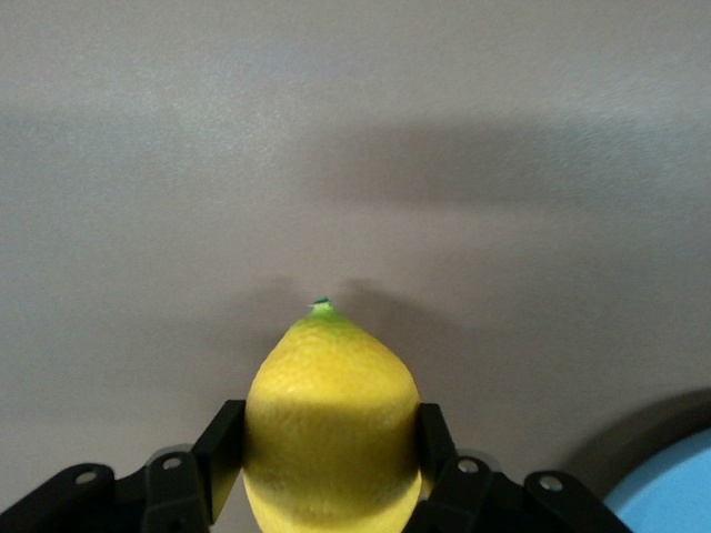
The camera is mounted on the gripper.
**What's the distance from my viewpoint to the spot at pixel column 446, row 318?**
roughly 19.0 cm

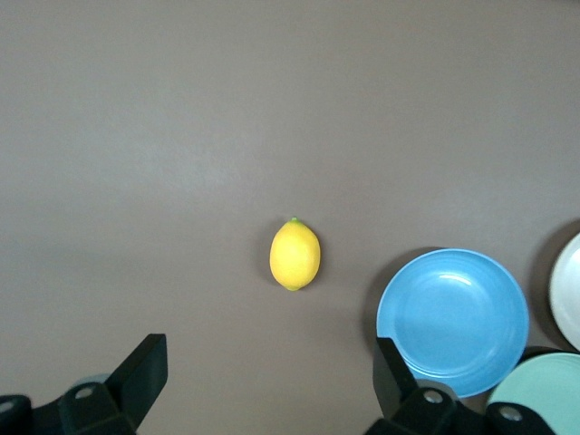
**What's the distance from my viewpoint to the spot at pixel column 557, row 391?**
roughly 46.3 cm

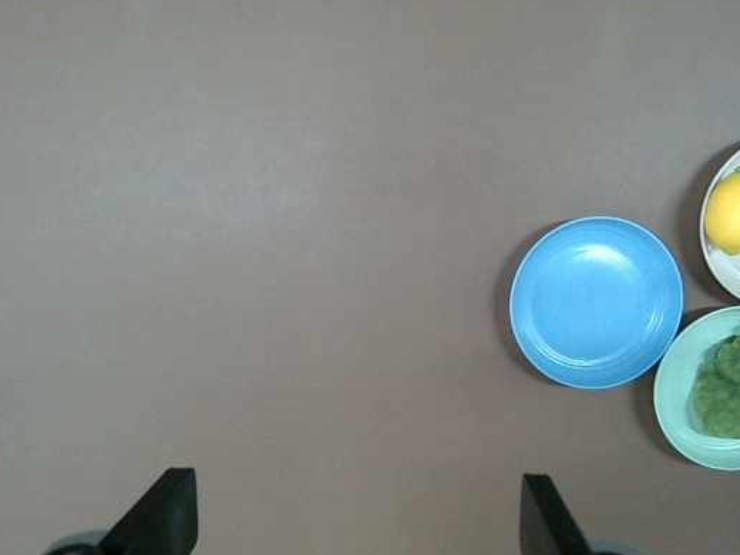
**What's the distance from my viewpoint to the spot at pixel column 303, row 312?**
roughly 65.2 cm

